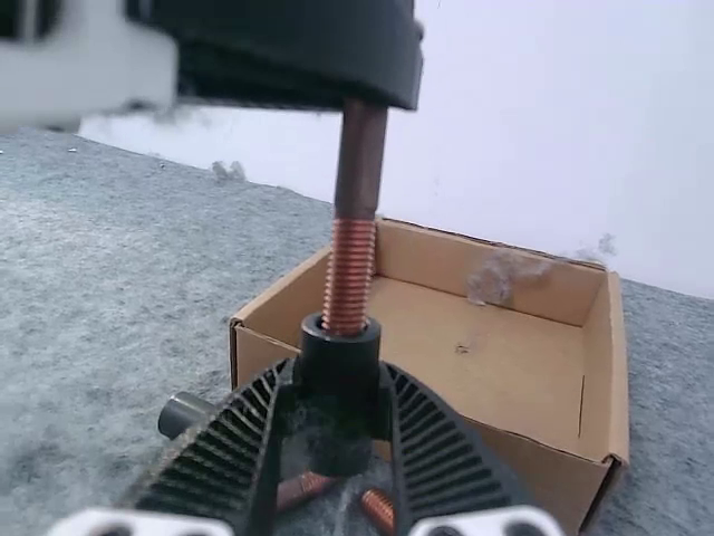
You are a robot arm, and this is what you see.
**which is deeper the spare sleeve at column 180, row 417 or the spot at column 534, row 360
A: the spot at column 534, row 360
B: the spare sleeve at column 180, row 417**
A

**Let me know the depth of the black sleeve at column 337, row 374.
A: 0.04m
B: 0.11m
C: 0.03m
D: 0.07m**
B

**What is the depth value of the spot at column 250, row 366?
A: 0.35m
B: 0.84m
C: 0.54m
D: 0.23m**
D

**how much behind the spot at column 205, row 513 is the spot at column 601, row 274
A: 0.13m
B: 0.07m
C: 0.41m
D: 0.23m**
D

